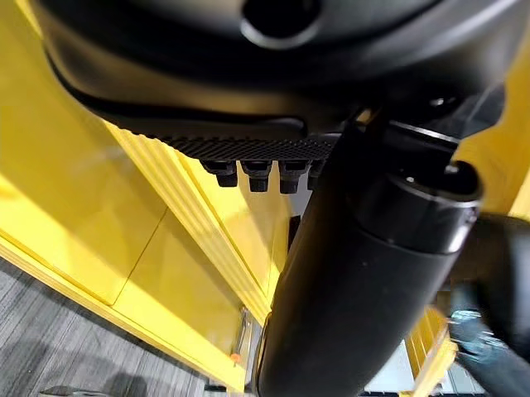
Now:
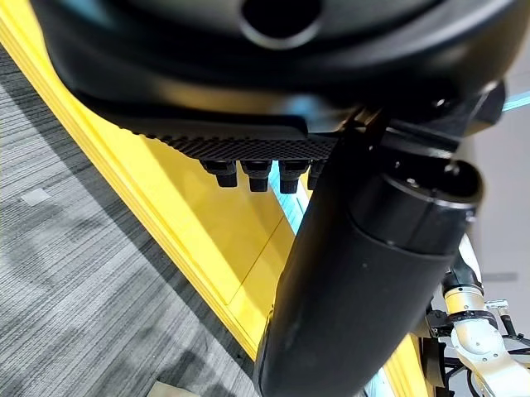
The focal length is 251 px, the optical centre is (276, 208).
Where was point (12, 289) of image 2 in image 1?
out of view
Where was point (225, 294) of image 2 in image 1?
[107, 292]
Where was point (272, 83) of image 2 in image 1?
on the gripper
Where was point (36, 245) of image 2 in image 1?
out of view
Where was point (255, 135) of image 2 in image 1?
on the gripper
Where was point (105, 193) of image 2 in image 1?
out of view
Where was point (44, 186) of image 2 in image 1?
out of view
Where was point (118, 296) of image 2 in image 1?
out of view
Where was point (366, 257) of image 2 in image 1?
on the gripper
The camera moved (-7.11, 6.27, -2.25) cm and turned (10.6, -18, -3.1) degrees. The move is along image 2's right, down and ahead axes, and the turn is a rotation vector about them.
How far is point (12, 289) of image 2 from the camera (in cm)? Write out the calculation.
In image 1: out of view, so can't triangulate
Estimated depth ~ 44.2 cm
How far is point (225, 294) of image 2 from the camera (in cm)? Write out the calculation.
In image 1: (107, 292)
Lens distortion: small
Corrected for the turn = (107, 292) rotated by (-10.6, 18, 3.1) degrees = (192, 324)
Shift in x = 192 - 225 = -33 px
Pixels from centre = 192 - 276 = -84 px
Depth = (focal length * move right - pixels from centre * move ahead) / shift = (251 * (-7.11) - (-84) * (-2.25)) / (-33) = (-1784.61 - 189) / (-33) = -1973.61 / (-33) = 59.8 cm
